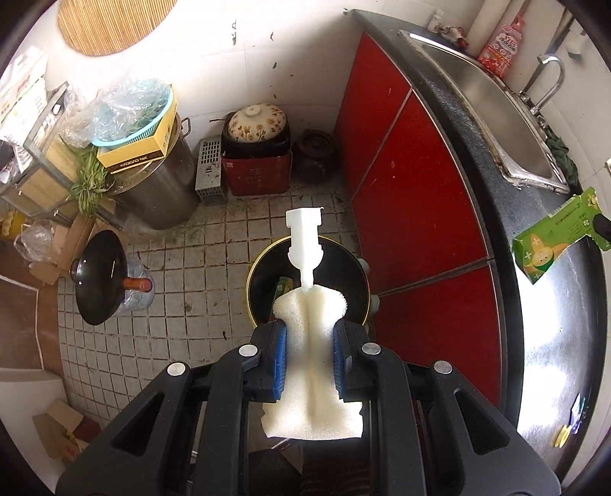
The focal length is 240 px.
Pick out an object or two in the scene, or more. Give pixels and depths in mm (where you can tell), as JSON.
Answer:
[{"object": "yellow-rimmed black trash bin", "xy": [253, 275], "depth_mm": 442}, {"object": "green carton", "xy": [550, 240]}, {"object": "floral-lidded clay pot", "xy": [256, 122], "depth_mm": 750}, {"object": "steel pot", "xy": [160, 191], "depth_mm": 734}, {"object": "bottle", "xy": [141, 298], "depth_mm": 765}]

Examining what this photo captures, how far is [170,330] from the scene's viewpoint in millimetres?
836

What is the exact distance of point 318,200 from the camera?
3.529 feet

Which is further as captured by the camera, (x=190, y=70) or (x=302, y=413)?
(x=190, y=70)

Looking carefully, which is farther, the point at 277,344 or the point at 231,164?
the point at 231,164

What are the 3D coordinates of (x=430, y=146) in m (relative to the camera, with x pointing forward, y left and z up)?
(0.387, -0.247, 0.202)

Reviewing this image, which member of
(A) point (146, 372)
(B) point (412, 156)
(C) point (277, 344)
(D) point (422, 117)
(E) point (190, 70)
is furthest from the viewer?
(A) point (146, 372)

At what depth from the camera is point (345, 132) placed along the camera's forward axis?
0.890 metres

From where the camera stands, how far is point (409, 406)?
0.050m

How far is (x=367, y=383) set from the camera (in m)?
0.066

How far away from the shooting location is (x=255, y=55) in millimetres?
609

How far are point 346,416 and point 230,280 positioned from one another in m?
0.908

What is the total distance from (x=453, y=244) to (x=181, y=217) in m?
1.034

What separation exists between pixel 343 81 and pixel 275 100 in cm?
29.0

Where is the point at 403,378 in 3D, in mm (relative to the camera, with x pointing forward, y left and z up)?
(62, -31, -41)

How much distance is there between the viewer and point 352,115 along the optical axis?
0.784m

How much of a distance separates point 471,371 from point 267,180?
943 mm

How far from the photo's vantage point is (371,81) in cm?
57.0
